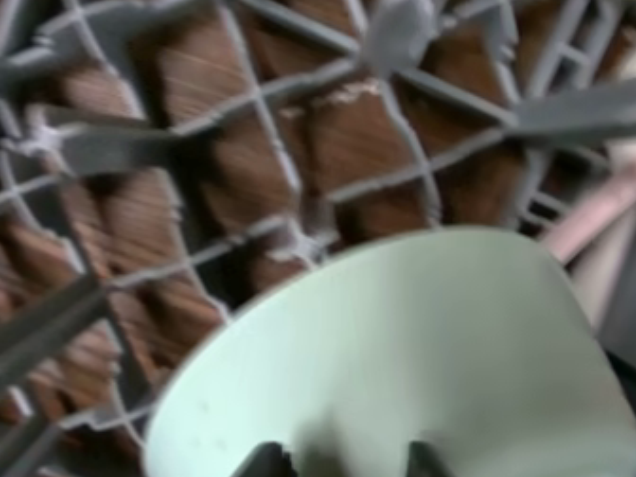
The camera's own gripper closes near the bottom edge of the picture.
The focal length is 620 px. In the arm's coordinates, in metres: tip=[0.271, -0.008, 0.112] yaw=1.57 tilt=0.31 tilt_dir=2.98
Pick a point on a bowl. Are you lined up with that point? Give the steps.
Bowl: pixel (404, 351)
Spot straight below the gripper: (342, 461)
Offset right in the picture ≈ 0.010 m
Offset up in the picture ≈ 0.016 m
Picture right, in the arm's axes = (cos(yaw), sin(yaw)) = (cos(1.57), sin(1.57)) = (0.001, 1.000)
Picture up, in the arm's axes = (-sin(yaw), cos(yaw)) = (-1.000, 0.001)
Move = offset right · picture right + offset up · picture up = 0.010 · (0.001, 1.000) + 0.016 · (-1.000, 0.001) = (-0.016, 0.010) m
Target = tip + move = (0.271, -0.008) + (-0.016, 0.010) = (0.255, 0.002) m
Distance to move = √((-0.016)² + 0.010²) = 0.019 m
Lined up (within 0.02 m)? 0.019 < 0.02, so yes
